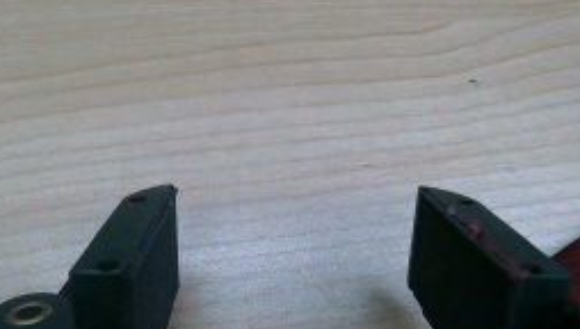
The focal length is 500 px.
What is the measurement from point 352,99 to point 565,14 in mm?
85

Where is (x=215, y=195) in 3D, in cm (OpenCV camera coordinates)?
(-1.9, 0.8, 12.4)

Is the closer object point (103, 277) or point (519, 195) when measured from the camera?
point (103, 277)

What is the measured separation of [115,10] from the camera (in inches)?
6.23

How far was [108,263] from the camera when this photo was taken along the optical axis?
6.7 cm

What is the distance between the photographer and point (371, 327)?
4.32 inches

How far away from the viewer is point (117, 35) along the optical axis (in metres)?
0.152

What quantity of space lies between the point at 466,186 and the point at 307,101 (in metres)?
0.049

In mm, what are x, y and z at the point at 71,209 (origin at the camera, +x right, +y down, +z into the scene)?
(-54, 11, 118)

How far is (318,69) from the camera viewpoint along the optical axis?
0.498 feet

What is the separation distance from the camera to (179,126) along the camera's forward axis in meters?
0.135

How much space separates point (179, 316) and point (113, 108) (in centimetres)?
6.3

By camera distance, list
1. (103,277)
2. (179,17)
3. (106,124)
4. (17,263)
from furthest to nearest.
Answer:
(179,17)
(106,124)
(17,263)
(103,277)

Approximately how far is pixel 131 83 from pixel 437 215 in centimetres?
9.5

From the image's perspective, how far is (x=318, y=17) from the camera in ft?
0.541

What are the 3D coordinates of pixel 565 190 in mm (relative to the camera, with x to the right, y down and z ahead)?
(72, 7, 136)

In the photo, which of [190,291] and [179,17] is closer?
[190,291]

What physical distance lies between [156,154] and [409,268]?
0.229ft

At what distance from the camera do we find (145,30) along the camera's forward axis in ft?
0.506

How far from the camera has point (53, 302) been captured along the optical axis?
63 millimetres

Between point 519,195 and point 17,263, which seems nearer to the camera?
point 17,263

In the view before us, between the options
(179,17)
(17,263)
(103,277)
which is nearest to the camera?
(103,277)
